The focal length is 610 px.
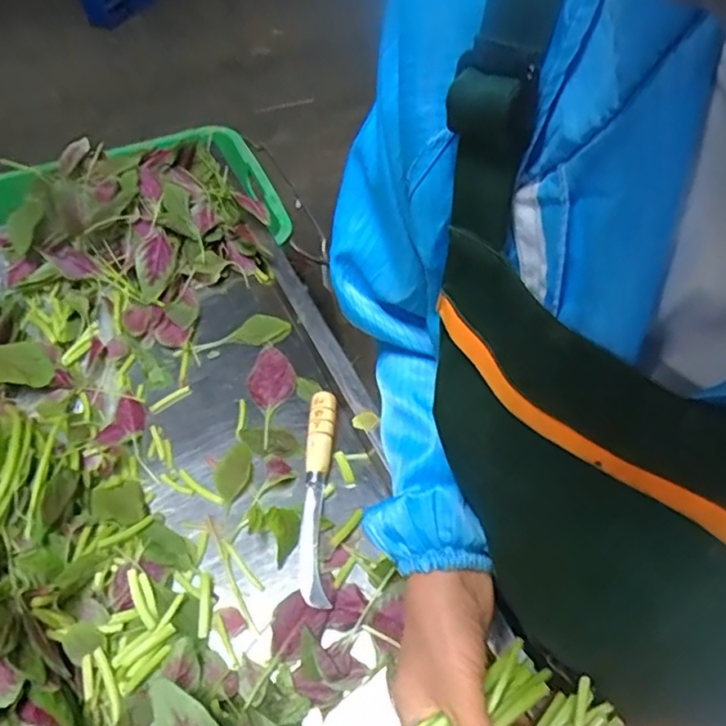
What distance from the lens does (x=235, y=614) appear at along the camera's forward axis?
1.698 ft

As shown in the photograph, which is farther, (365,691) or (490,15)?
(365,691)

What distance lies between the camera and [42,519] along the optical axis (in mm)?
501

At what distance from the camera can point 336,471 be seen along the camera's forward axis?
1.909ft

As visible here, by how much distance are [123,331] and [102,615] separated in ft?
1.064

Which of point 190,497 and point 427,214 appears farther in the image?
point 190,497

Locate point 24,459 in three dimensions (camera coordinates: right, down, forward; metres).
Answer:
(-0.293, 0.083, 0.529)

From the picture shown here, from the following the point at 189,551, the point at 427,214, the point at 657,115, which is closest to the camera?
the point at 657,115

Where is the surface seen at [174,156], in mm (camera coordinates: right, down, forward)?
(-236, -259, 766)

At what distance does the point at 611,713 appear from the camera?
0.340m

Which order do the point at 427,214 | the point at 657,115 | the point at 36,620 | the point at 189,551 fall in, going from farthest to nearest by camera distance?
1. the point at 189,551
2. the point at 36,620
3. the point at 427,214
4. the point at 657,115

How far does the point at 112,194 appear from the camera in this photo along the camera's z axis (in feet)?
2.393

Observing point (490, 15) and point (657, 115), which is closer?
point (657, 115)

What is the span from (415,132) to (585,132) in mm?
84

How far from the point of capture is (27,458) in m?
0.532

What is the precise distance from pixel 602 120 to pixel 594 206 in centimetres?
2.9

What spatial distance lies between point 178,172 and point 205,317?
19.0cm

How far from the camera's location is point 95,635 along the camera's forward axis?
1.558 feet

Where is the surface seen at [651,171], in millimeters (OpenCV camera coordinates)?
(95, -63, 201)

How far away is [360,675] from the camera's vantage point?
478mm

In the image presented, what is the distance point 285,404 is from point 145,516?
0.171 m

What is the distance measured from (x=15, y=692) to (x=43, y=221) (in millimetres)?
519

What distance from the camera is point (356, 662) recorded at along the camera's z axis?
0.483 meters
